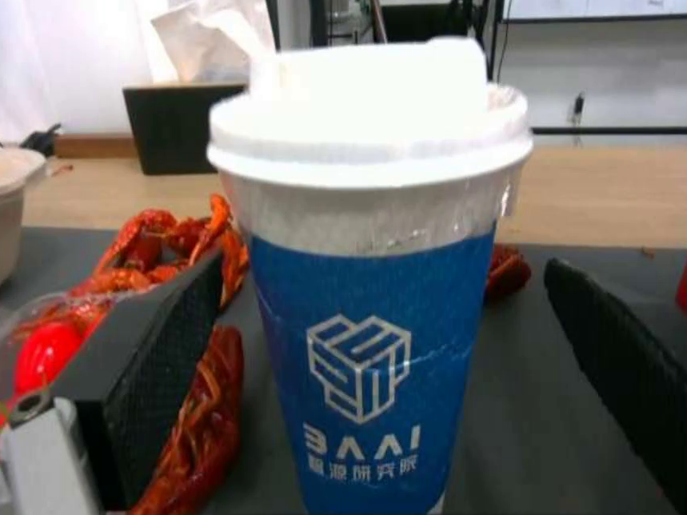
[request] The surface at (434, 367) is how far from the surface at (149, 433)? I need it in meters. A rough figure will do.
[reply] 0.07 m
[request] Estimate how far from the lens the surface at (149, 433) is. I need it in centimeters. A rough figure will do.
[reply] 8 cm
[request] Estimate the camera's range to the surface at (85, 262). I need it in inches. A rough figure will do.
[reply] 12 in
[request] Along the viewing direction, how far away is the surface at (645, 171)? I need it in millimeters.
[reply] 403 mm
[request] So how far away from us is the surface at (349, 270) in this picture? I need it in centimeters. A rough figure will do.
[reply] 10 cm
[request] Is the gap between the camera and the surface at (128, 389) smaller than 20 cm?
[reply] yes
